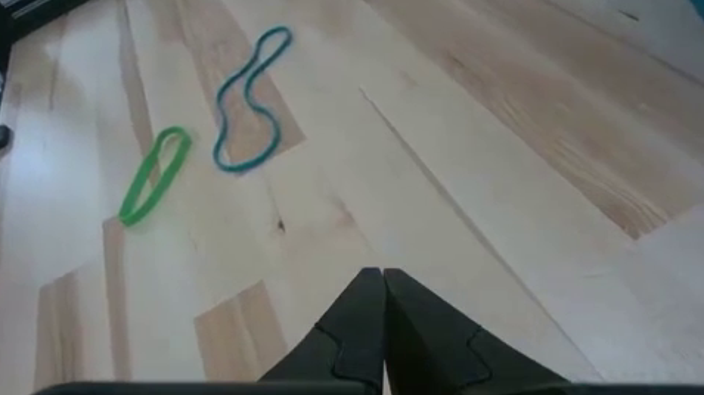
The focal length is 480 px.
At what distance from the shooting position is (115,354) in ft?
0.737

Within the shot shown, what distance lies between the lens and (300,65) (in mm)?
326

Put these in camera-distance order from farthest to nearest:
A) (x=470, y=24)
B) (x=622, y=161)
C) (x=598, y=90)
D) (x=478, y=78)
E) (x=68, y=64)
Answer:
(x=68, y=64)
(x=470, y=24)
(x=478, y=78)
(x=598, y=90)
(x=622, y=161)

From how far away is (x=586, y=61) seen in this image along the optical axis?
0.822ft

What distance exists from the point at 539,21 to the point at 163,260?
251 mm

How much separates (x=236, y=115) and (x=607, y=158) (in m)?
0.215

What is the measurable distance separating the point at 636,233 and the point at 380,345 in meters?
0.159

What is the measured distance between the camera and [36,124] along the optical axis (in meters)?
0.393

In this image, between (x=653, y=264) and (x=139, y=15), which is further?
(x=139, y=15)

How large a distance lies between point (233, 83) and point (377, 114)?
0.121 meters

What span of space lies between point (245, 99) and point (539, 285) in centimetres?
22.0

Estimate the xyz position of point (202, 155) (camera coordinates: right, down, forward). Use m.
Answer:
(-0.094, -0.026, 0.298)

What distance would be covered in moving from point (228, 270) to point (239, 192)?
50mm

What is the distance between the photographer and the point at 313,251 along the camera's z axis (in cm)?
22.8

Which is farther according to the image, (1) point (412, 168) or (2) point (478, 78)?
(2) point (478, 78)

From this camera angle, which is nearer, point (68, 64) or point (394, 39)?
point (394, 39)

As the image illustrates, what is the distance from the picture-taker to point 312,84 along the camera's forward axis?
308mm

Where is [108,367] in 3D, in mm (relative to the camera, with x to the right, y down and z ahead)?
(-115, 81, 221)

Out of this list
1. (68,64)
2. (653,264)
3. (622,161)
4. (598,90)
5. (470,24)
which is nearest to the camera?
(653,264)

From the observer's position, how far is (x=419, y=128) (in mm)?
257

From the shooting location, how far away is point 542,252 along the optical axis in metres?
0.194

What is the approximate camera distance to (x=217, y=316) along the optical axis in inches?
8.71

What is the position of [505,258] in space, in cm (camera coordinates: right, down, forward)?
(6.2, 2.5, 19.7)
